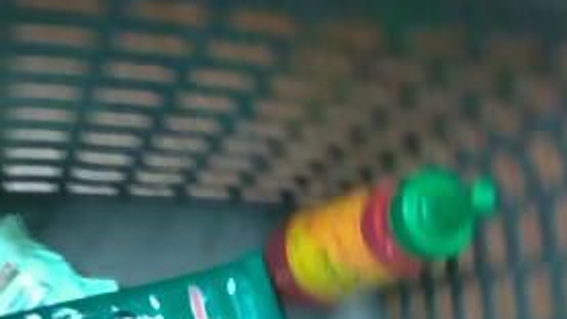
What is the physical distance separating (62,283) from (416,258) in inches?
7.82

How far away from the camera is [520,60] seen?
0.296 m

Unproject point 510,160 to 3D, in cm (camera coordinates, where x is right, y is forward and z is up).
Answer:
(11.4, 35.7, -0.2)

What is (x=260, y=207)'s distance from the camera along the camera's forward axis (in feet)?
1.446

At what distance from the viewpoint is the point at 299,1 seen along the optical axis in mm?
228

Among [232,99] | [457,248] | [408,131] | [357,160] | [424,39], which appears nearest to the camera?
[424,39]

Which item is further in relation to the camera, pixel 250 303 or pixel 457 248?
pixel 250 303

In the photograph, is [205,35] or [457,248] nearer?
[205,35]

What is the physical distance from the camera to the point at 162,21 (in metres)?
0.229

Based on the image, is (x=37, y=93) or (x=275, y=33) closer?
(x=275, y=33)

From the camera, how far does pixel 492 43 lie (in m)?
0.280

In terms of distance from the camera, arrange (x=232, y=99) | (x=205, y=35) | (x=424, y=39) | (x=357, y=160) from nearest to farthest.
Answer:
(x=205, y=35)
(x=424, y=39)
(x=232, y=99)
(x=357, y=160)

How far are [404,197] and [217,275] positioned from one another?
0.130 m

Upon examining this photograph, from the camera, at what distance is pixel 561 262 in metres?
0.339

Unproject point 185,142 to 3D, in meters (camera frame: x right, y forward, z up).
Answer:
(-0.050, 0.334, 0.009)

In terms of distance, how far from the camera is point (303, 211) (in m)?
0.411

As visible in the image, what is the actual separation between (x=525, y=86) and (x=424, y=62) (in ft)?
0.195

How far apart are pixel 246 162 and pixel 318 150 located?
0.039 meters

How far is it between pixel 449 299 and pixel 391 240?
9.7 cm

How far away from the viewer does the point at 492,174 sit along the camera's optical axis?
372mm

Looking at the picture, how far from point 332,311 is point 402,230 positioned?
0.136 m

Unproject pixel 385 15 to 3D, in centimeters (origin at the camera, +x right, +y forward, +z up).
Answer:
(3.5, 24.6, 5.0)

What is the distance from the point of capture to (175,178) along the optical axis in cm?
38.0
